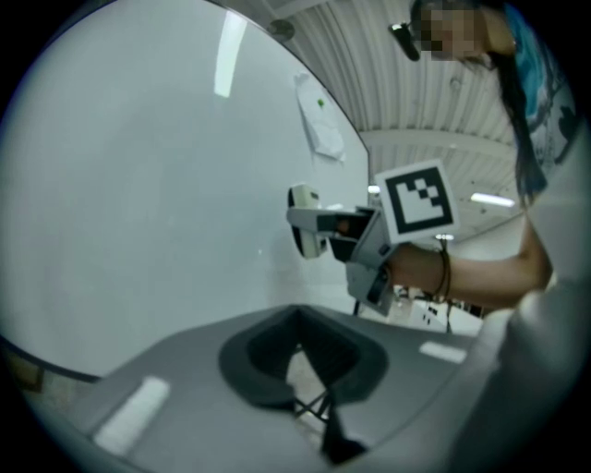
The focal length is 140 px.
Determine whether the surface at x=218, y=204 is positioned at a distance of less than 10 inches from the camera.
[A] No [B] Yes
B
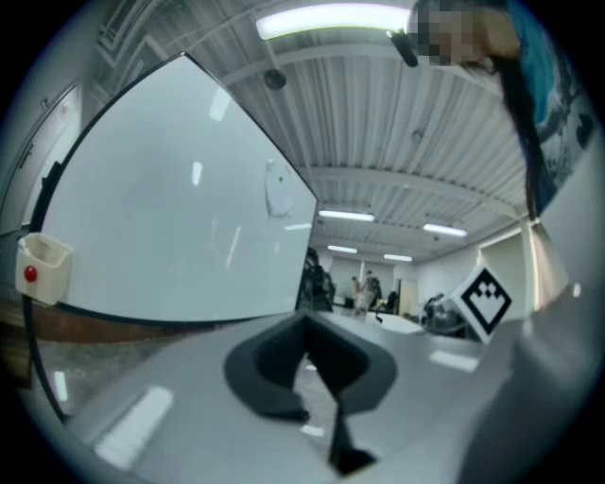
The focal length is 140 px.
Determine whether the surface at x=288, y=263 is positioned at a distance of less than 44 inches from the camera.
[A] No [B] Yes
B
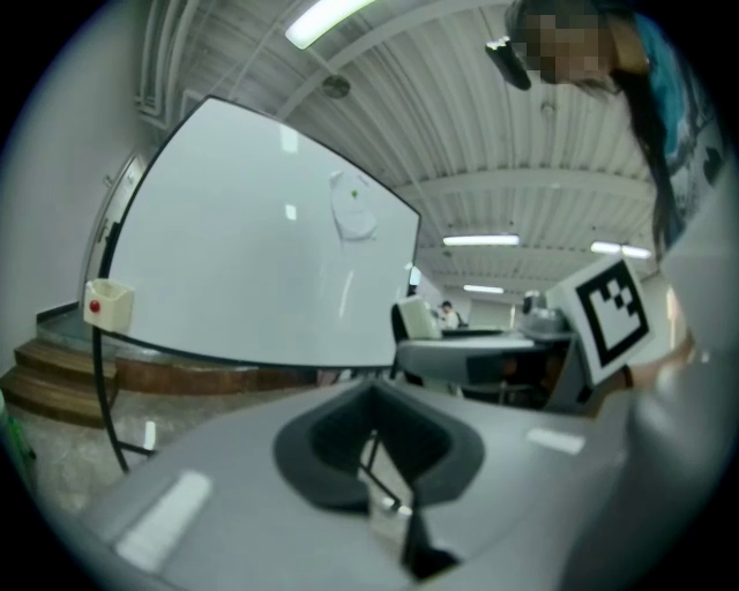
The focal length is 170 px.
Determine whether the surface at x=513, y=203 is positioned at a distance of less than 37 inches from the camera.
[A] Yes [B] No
B
